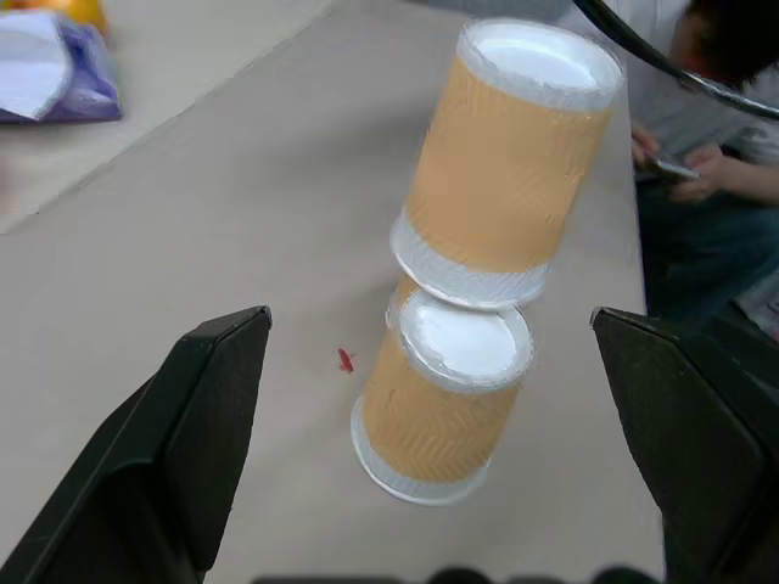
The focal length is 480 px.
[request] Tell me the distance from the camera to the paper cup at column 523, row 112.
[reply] Its depth is about 13.8 centimeters.
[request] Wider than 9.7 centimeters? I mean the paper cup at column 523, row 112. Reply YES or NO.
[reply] NO
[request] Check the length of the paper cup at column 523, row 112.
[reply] I'd say 10.2 centimeters.
